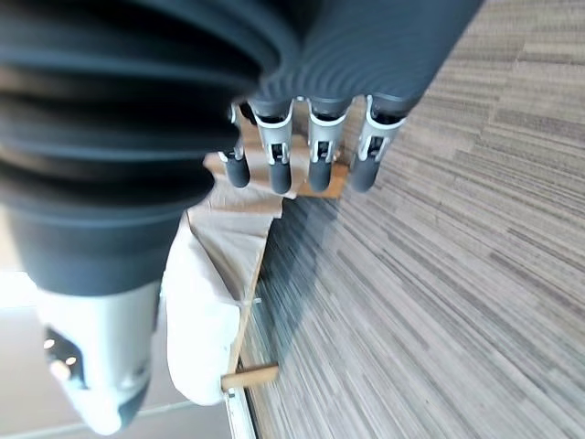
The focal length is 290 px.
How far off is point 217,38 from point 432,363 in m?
0.91

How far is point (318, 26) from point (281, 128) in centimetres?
7.2

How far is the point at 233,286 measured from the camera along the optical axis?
47.45 inches

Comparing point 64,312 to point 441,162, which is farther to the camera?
point 441,162

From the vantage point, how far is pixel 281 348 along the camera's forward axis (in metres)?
1.58

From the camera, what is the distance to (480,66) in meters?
0.65

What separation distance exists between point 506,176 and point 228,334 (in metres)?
1.17

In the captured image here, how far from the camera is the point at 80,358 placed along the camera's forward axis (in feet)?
0.52

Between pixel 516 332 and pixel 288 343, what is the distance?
1.07 m

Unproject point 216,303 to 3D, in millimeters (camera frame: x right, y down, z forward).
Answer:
(-260, 283, 1189)

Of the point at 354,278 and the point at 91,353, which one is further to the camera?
the point at 354,278

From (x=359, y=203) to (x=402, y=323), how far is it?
41.0 cm

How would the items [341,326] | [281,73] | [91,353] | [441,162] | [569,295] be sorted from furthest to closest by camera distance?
[341,326] → [441,162] → [569,295] → [91,353] → [281,73]

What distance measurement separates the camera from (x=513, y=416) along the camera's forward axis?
0.60 meters

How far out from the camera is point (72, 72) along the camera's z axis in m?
0.05

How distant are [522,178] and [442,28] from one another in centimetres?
68.5

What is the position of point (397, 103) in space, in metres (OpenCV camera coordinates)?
(0.041, -0.046, 0.102)

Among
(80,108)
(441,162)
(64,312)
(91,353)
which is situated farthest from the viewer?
(441,162)

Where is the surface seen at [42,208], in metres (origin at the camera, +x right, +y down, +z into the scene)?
(-0.054, -0.006, 0.066)

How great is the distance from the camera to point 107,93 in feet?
0.18

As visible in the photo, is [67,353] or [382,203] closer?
[67,353]

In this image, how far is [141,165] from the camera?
6.8 cm

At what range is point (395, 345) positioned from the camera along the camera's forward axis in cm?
87.6
